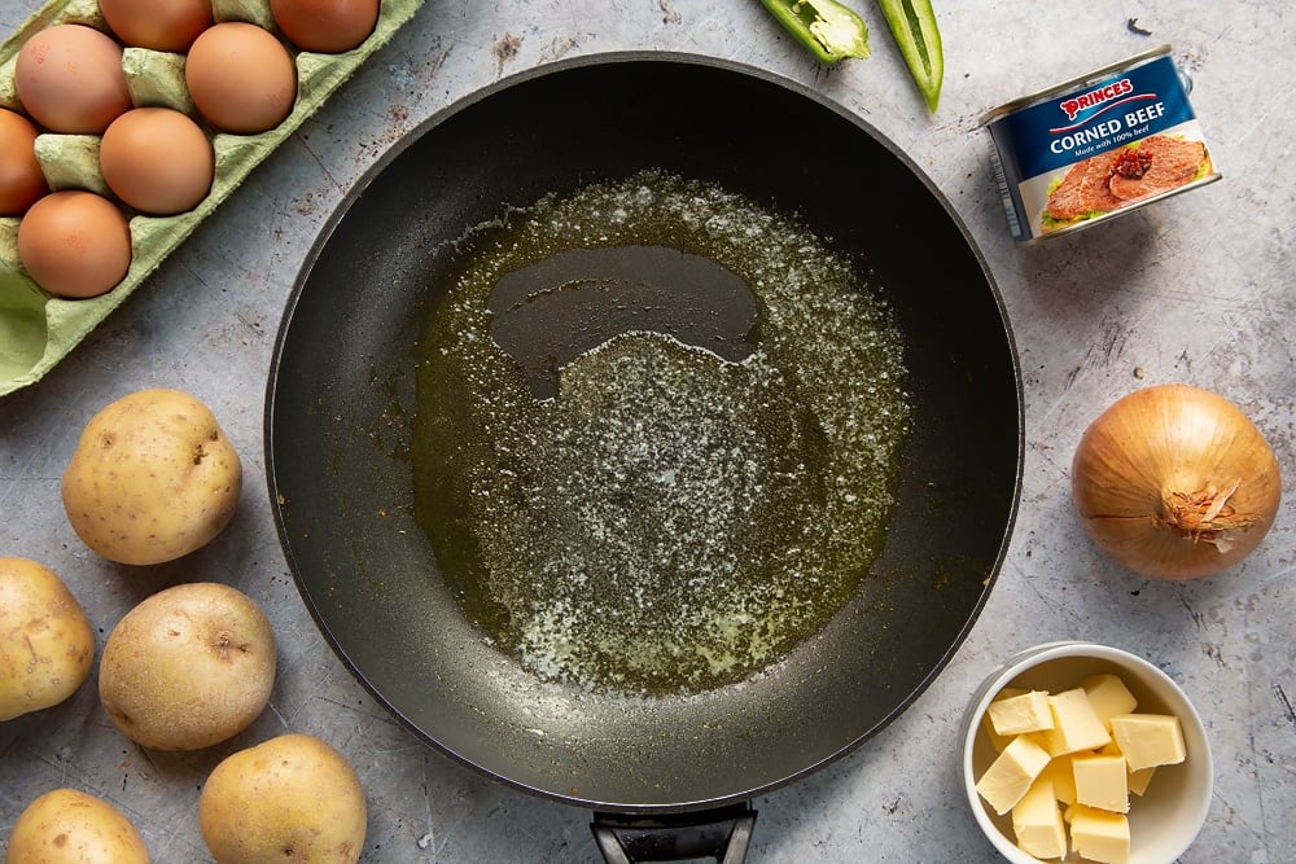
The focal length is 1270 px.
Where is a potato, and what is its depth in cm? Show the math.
Pixel: (152, 478)
Opposite edges: (81, 538), (217, 422)
Size in the image = √((217 - 81)² + (538 - 422)²) = 179 px
Actual size ≈ 6.9 cm
Distance from the camera = focal length × actual size / size in the image = 1270 × 6.9 / 179 = 49.0 cm
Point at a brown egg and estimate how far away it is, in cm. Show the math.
Pixel: (71, 79)
Opposite edges: (23, 43), (118, 114)
Size in the image = √((118 - 23)² + (114 - 43)²) = 119 px
Actual size ≈ 4.6 cm
Distance from the camera = focal length × actual size / size in the image = 1270 × 4.6 / 119 = 49.1 cm
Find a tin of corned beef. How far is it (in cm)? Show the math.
Pixel: (1098, 147)
Opposite edges: (999, 185), (1191, 108)
Size in the image = √((1191 - 999)² + (185 - 108)²) = 207 px
Actual size ≈ 7.8 cm
Distance from the camera = focal length × actual size / size in the image = 1270 × 7.8 / 207 = 47.9 cm
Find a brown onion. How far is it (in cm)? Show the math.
Pixel: (1174, 482)
Opposite edges: (1073, 461), (1275, 505)
Size in the image = √((1275 - 1073)² + (505 - 461)²) = 207 px
Actual size ≈ 8.0 cm
Distance from the camera = focal length × actual size / size in the image = 1270 × 8.0 / 207 = 49.1 cm
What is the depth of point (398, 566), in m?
0.54
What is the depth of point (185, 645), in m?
0.49
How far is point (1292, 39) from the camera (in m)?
0.53
